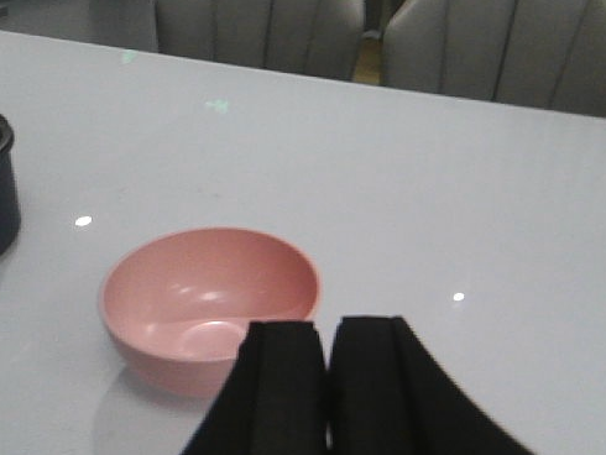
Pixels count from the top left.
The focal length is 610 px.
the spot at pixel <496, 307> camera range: 47.0 cm
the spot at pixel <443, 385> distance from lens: 9.0 cm
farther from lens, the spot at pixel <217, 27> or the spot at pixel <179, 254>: the spot at pixel <217, 27>
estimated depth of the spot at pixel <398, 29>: 117.4 cm
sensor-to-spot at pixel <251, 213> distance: 57.0 cm
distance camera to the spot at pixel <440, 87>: 126.1 cm
